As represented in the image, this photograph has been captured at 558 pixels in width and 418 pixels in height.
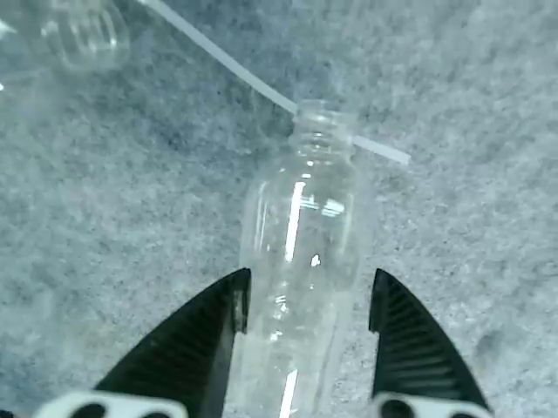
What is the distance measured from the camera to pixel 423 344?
0.306ft

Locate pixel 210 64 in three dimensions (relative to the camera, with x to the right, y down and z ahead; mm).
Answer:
(-26, -47, 129)

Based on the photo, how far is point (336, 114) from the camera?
0.13m

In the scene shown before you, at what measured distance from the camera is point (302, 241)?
0.468ft

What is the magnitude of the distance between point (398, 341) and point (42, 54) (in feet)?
0.46

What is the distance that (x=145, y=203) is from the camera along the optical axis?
0.496 ft

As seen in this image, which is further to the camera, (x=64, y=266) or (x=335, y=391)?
(x=335, y=391)

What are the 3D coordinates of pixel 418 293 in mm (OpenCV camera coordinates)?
(54, 35, 164)

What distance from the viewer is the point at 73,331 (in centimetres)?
18.1

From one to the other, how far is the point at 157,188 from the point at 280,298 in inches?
2.48

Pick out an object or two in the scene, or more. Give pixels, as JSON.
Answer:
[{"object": "uncapped clear bottle", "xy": [302, 208]}]

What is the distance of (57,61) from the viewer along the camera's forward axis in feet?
0.43

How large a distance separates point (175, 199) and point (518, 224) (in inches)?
5.10

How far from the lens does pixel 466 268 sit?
15.7cm

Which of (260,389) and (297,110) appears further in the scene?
(260,389)

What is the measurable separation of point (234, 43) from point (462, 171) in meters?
0.09

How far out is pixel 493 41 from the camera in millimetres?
122

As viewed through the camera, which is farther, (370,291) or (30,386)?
(30,386)
